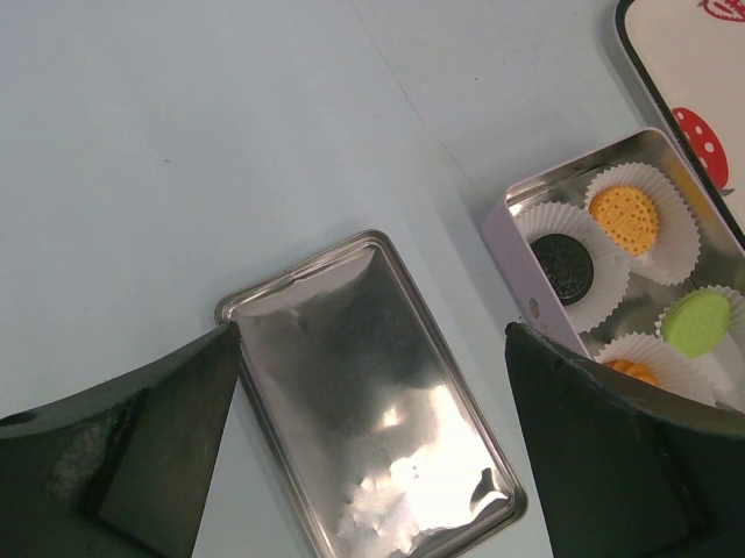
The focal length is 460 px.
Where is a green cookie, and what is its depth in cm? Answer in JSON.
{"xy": [697, 322], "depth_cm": 27.4}
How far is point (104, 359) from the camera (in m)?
0.27
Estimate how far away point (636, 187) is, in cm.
28.9
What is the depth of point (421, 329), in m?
0.29
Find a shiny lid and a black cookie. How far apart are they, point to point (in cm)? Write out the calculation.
Shiny lid: at (373, 396), depth ≈ 27.6 cm
Black cookie: at (565, 263), depth ≈ 28.9 cm
Gap in the image plane ≈ 14.7 cm
Depth gap = 28.9 − 27.6 = 1.3 cm
Total distance = √(gap in the image plane² + depth gap²) = √(14.7² + 1.3²) = 14.8 cm
